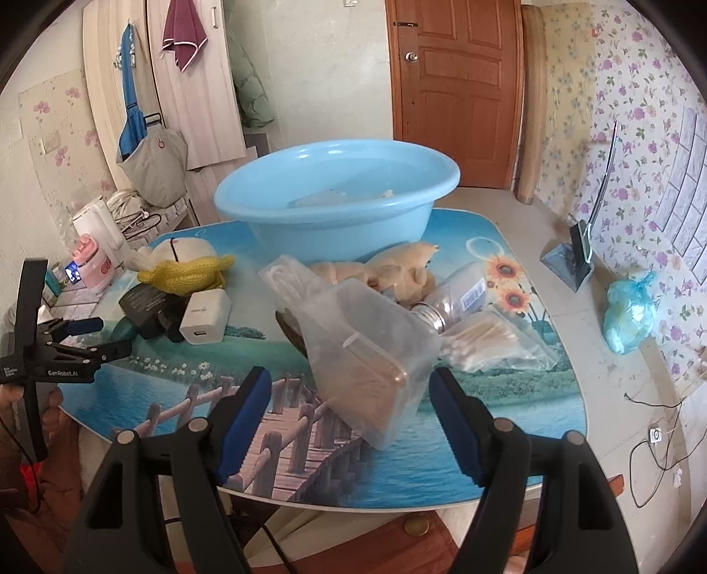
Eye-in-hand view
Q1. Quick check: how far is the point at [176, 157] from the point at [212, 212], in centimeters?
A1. 32.7 centimeters

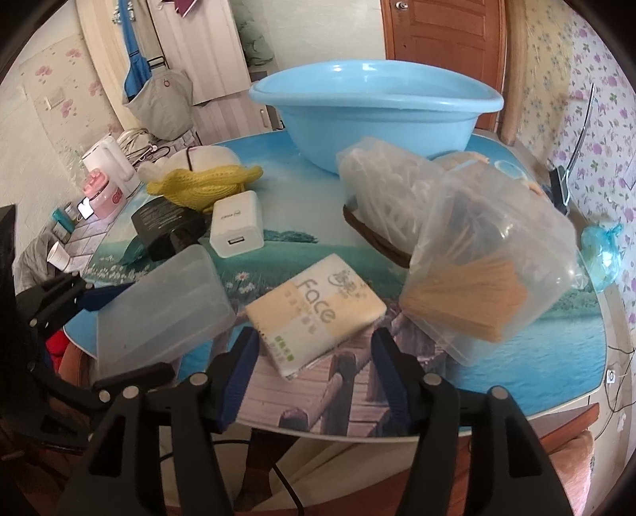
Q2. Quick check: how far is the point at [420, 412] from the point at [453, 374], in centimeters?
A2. 6.5 centimeters

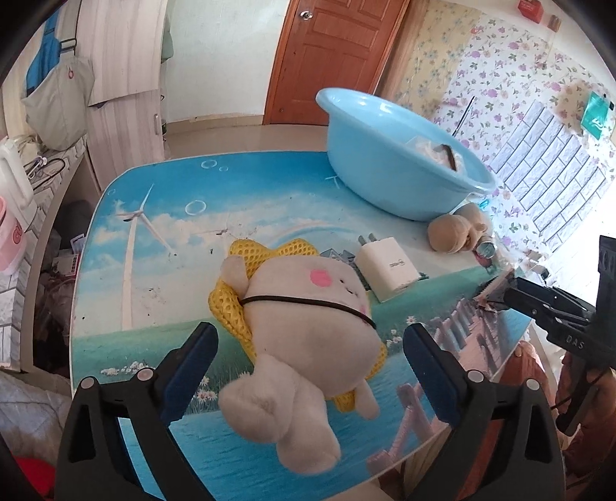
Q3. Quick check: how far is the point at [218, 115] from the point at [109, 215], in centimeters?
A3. 153.6 centimeters

